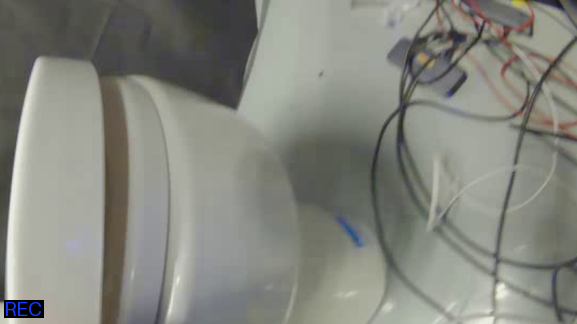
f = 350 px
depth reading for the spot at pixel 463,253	377 millimeters
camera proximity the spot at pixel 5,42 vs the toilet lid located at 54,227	the toilet lid located at 54,227
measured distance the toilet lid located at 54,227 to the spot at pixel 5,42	680 millimeters
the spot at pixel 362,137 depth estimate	555 millimeters
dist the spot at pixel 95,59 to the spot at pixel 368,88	515 millimeters
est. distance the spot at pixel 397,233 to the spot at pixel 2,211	699 millimeters
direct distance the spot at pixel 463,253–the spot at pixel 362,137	253 millimeters
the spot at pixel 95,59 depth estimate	625 millimeters
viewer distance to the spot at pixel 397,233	450 millimeters
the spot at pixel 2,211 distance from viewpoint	518 millimeters
